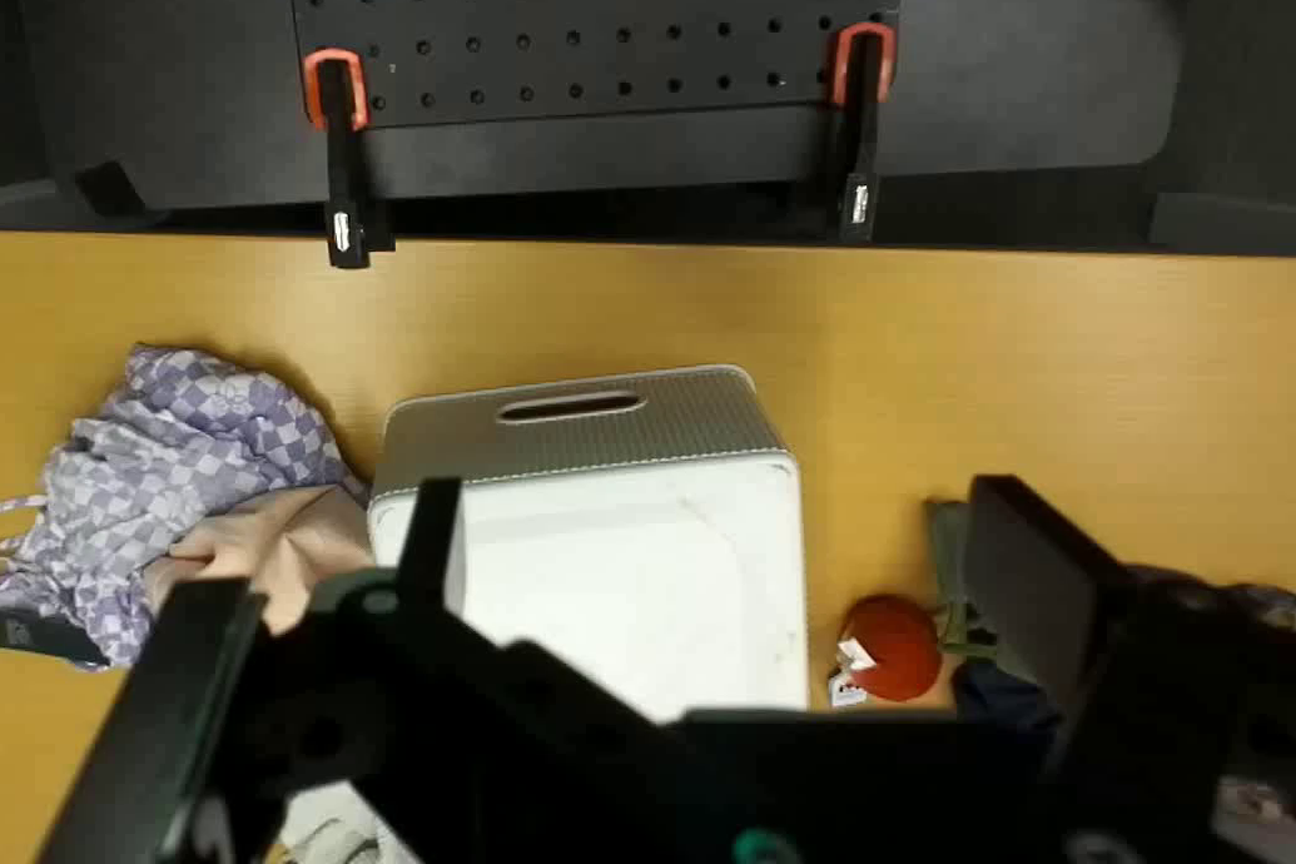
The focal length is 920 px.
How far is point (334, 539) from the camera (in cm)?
61.8
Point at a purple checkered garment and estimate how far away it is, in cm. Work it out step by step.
Position in the image: (202, 436)
Edges: (82, 627), (281, 383)
Size in pixels = √((281 - 82)² + (627 - 383)²) = 315 px
Physical size ≈ 24.4 cm
Depth = focal length × physical size / size in pixels = 920 × 24.4 / 315 = 71.3 cm
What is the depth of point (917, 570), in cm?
76.2
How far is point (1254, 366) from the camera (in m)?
0.713
